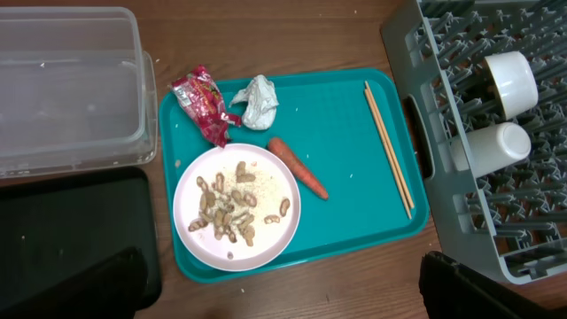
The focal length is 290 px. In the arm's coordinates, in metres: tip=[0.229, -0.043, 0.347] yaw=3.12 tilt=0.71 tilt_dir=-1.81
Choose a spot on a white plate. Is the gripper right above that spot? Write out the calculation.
White plate: pixel (211, 249)
Where the gripper would land: (239, 236)
Gap right in the picture ~ -0.040 m
Gap up in the picture ~ -0.019 m
Picture right, in the arm's axes = (cos(yaw), sin(yaw)) = (cos(3.12), sin(3.12)) = (-1.000, 0.022)
Picture up, in the arm's axes = (-sin(yaw), cos(yaw)) = (-0.022, -1.000)
Move = gap right * picture right + gap up * picture up = -0.040 * (-1.000, 0.022) + (-0.019) * (-0.022, -1.000) = (0.040, 0.018) m
Target = tip + move = (0.229, -0.043) + (0.040, 0.018) = (0.269, -0.025) m
Length of the move = sqrt(0.040**2 + 0.018**2) = 0.044 m
Lined up (within 0.02 m)? 0.044 >= 0.02, so no
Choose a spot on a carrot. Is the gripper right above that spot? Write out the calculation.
Carrot: pixel (278, 147)
Where the gripper would land: (239, 236)
Gap right in the picture ~ 0.053 m
Gap up in the picture ~ 0.135 m
Picture right, in the arm's axes = (cos(yaw), sin(yaw)) = (cos(3.12), sin(3.12)) = (-1.000, 0.022)
Picture up, in the arm's axes = (-sin(yaw), cos(yaw)) = (-0.022, -1.000)
Move = gap right * picture right + gap up * picture up = 0.053 * (-1.000, 0.022) + 0.135 * (-0.022, -1.000) = (-0.056, -0.134) m
Target = tip + move = (0.229, -0.043) + (-0.056, -0.134) = (0.173, -0.177) m
Length of the move = sqrt((-0.056)**2 + (-0.134)**2) = 0.145 m
Lined up (within 0.02 m)? 0.145 >= 0.02, so no
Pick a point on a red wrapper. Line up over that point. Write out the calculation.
Red wrapper: pixel (196, 91)
Where the gripper would land: (239, 236)
Gap right in the picture ~ -0.078 m
Gap up in the picture ~ 0.213 m
Picture right, in the arm's axes = (cos(yaw), sin(yaw)) = (cos(3.12), sin(3.12)) = (-1.000, 0.022)
Picture up, in the arm's axes = (-sin(yaw), cos(yaw)) = (-0.022, -1.000)
Move = gap right * picture right + gap up * picture up = -0.078 * (-1.000, 0.022) + 0.213 * (-0.022, -1.000) = (0.073, -0.215) m
Target = tip + move = (0.229, -0.043) + (0.073, -0.215) = (0.302, -0.258) m
Length of the move = sqrt(0.073**2 + (-0.215)**2) = 0.227 m
Lined up before moving (within 0.02 m)? 0.227 >= 0.02, so no
